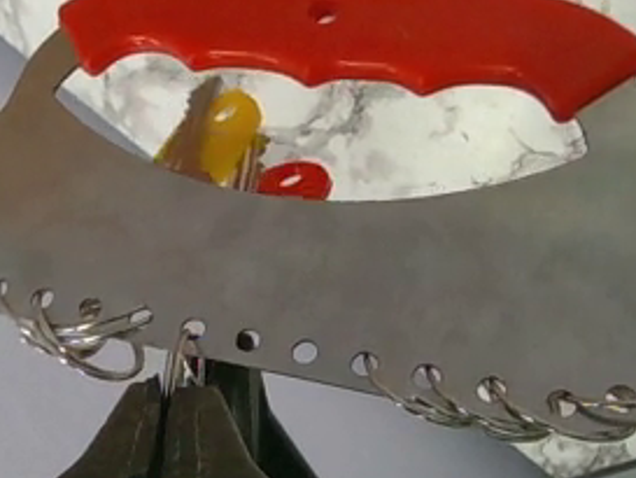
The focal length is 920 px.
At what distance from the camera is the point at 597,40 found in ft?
0.53

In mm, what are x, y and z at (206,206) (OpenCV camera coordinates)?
(-20, -6, 159)

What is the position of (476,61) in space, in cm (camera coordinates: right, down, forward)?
(2.7, -3.0, 16.3)

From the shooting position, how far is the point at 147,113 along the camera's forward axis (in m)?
0.74

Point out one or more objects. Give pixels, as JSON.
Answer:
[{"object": "keyring", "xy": [434, 411]}]

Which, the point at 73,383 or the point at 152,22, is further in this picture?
the point at 73,383

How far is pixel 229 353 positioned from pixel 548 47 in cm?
7.5

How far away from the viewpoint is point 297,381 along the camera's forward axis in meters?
0.79

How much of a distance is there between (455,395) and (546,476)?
0.70m

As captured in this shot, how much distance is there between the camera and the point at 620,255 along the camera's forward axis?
15.3 centimetres

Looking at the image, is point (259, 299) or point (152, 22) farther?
point (152, 22)

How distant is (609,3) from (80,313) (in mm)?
335

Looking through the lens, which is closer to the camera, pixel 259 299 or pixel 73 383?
pixel 259 299

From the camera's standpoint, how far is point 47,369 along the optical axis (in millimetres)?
735

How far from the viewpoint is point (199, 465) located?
0.10 metres

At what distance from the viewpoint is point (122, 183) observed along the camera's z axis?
163mm

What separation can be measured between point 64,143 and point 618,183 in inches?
3.80

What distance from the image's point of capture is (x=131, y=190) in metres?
0.16
